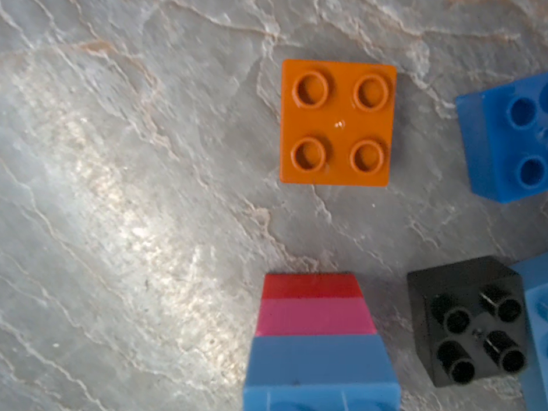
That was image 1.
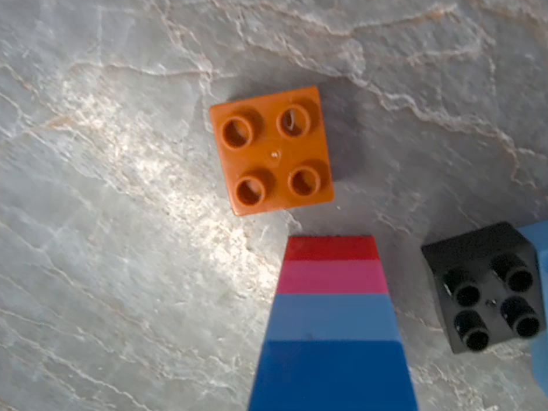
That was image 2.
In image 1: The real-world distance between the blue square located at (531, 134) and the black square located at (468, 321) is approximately 0.054 m.
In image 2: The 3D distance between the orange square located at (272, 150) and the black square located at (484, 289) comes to 0.079 m.
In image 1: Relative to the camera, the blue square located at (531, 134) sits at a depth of 0.114 m.
